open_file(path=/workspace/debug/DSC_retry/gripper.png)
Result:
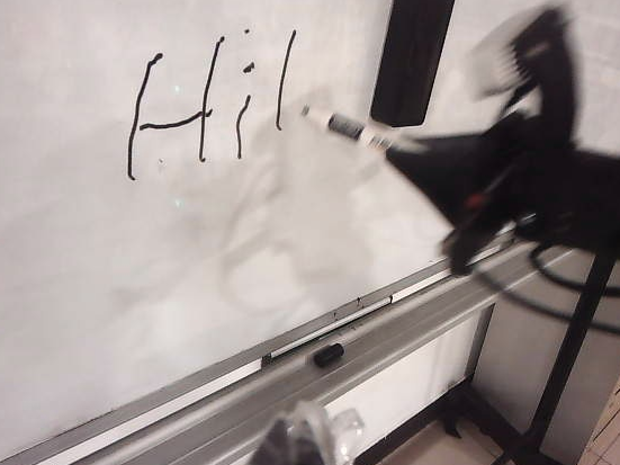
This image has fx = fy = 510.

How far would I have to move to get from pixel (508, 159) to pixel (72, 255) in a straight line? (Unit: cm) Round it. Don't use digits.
twenty-eight centimetres
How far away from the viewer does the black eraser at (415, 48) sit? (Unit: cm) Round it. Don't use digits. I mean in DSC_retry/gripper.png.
forty-three centimetres
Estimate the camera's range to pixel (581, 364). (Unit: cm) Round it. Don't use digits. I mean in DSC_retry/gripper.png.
one hundred thirty-five centimetres
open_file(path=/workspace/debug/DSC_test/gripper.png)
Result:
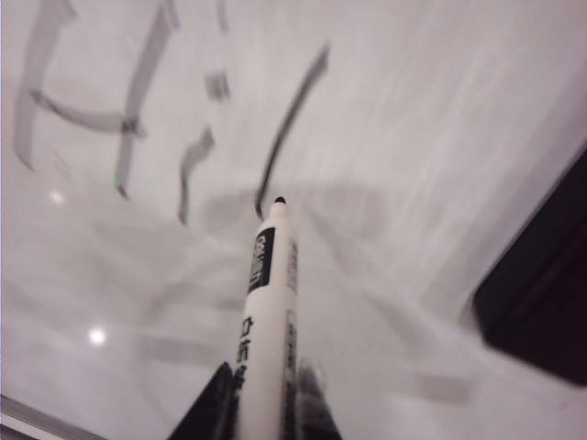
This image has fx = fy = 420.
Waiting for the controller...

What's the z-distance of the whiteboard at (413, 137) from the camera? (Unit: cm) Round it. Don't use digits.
sixteen centimetres
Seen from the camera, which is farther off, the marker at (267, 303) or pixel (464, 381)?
pixel (464, 381)
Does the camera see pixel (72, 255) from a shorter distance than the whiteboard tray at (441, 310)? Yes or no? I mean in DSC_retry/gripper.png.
yes
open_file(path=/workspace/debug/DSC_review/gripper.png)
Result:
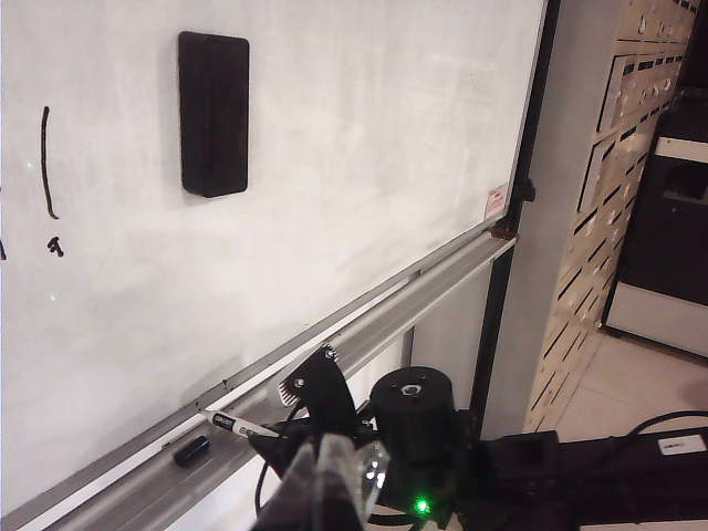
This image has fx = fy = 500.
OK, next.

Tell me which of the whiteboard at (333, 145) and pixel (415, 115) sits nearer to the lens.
the whiteboard at (333, 145)
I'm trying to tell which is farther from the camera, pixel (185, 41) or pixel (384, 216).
pixel (384, 216)
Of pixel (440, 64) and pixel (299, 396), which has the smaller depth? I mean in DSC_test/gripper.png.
pixel (299, 396)
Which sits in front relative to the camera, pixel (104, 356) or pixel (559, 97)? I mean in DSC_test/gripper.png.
pixel (559, 97)
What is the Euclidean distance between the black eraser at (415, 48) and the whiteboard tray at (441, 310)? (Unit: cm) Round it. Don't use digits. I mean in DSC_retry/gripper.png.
thirty-five centimetres
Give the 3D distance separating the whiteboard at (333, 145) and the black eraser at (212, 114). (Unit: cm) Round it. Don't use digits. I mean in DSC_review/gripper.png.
nineteen centimetres
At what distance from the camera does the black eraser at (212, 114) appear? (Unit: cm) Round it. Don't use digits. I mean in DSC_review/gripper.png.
forty centimetres
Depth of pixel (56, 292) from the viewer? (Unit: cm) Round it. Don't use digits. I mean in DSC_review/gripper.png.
thirty-six centimetres
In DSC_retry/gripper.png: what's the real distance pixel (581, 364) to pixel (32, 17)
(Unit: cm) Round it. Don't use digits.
one hundred forty-seven centimetres
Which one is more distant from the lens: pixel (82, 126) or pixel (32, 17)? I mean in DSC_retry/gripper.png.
pixel (82, 126)
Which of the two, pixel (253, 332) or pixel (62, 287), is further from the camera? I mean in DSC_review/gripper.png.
pixel (253, 332)
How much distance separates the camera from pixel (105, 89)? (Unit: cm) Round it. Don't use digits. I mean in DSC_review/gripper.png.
thirty-four centimetres
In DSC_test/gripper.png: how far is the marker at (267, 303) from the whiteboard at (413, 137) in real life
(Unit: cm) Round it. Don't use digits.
nine centimetres
